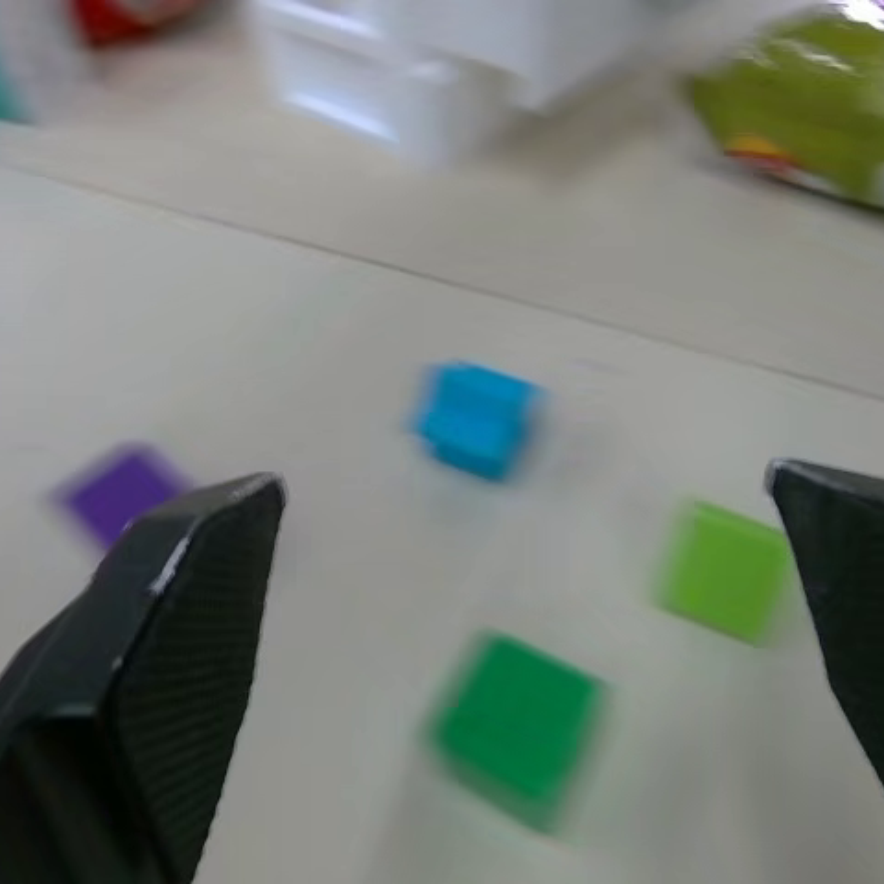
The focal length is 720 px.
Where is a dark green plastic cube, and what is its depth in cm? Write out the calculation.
Location: (514, 719)
Edges: (482, 793), (549, 658)
Apparent size = √((549 − 482)² + (793 − 658)²) = 151 px
True size ≈ 3.1 cm
Depth = focal length × true size ÷ apparent size = 720 × 3.1 ÷ 151 = 14.8 cm
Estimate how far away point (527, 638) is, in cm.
18.0
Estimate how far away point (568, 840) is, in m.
0.15
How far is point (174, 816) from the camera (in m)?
0.07
